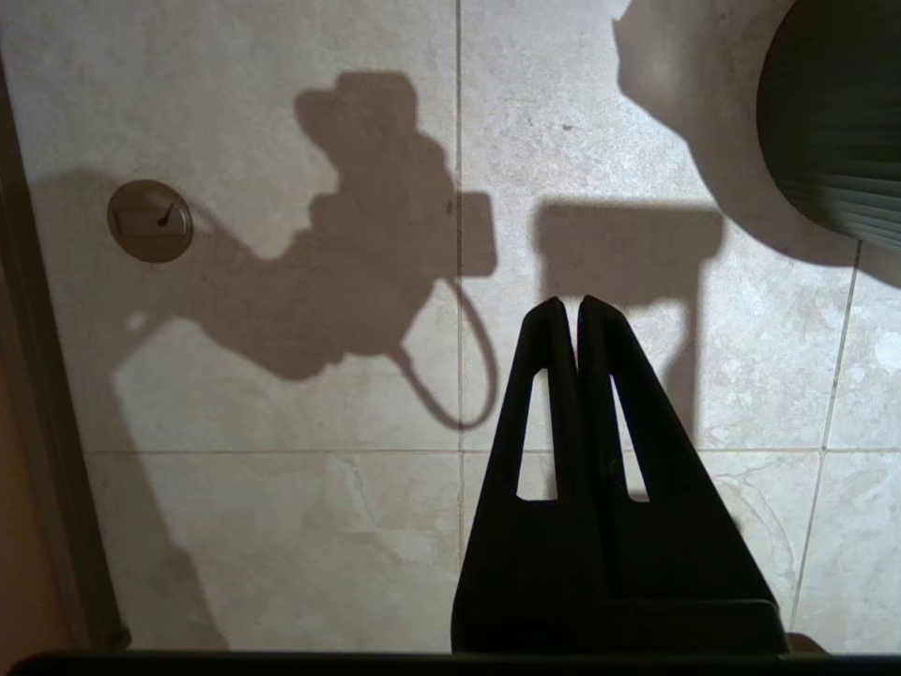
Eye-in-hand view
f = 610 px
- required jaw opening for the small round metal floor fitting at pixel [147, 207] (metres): 0.06
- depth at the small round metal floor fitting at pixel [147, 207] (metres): 0.44
